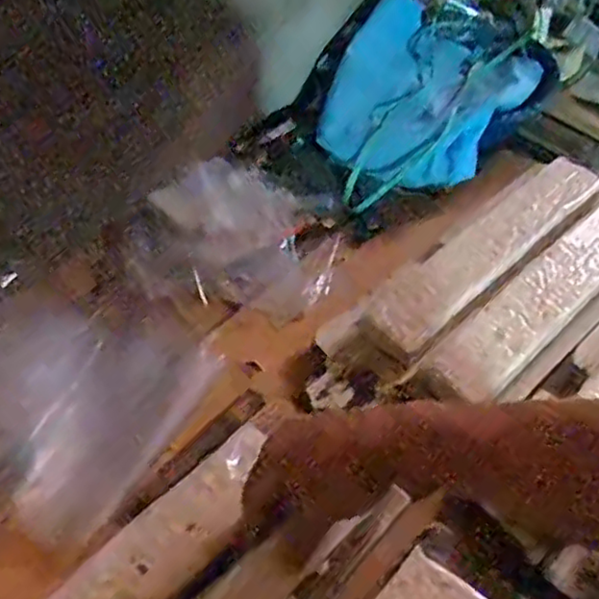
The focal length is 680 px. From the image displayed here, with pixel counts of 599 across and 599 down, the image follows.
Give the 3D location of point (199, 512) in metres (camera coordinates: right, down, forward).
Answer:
(-0.077, 0.165, 0.538)

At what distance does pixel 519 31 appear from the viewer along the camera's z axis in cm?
97.1

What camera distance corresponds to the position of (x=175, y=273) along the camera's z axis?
74.1 centimetres

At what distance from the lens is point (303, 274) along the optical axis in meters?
0.78

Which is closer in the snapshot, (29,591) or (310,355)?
(29,591)

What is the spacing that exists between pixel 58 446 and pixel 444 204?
1.731ft

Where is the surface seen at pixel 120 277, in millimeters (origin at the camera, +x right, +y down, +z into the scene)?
(-190, -24, 726)

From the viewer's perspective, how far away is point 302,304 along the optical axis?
749 millimetres

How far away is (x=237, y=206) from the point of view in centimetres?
80.6

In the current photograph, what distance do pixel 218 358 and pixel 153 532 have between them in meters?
0.21

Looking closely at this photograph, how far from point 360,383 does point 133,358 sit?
227mm

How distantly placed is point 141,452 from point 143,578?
0.14m

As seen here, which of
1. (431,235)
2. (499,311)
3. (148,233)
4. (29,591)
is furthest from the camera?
(431,235)

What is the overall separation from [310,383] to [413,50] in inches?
20.19

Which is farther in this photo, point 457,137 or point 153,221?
point 457,137

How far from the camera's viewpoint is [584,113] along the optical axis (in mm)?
916

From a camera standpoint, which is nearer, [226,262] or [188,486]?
[188,486]

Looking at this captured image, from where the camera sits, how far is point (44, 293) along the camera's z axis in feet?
2.27

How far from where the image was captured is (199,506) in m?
0.54

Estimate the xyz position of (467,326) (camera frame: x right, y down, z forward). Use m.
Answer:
(0.161, 0.026, 0.652)

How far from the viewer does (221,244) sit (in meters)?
0.78

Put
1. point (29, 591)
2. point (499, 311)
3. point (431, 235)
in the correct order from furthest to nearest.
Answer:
point (431, 235)
point (499, 311)
point (29, 591)

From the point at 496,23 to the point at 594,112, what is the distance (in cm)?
19.8
